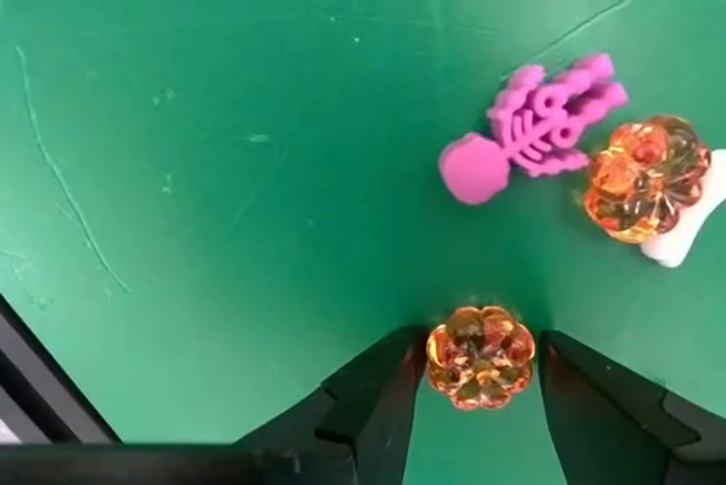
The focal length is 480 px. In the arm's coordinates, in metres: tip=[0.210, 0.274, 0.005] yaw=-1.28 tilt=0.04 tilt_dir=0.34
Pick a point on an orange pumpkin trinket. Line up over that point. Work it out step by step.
Orange pumpkin trinket: at (477, 358)
Going straight down, the gripper lands at: (482, 346)
Error right in the image ≈ -0.003 m
Error up in the image ≈ 0.005 m (as if seen from straight overhead; perspective puts the point's pixel below the landing spot)
Image right, in the arm's axes = (cos(yaw), sin(yaw)) = (cos(-1.28), sin(-1.28)) = (0.287, -0.958)
Image up, in the arm's axes = (-sin(yaw), cos(yaw)) = (0.958, 0.287)
Move = error right * image right + error up * image up = -0.003 * (0.287, -0.958) + 0.005 * (0.958, 0.287) = (0.004, 0.004) m
New position = tip + move = (0.210, 0.274) + (0.004, 0.004) = (0.214, 0.278) m
Length of the move = sqrt(0.004^2 + 0.004^2) = 0.006 m
Lined up already (within 0.02 m)? 0.006 < 0.02, so yes
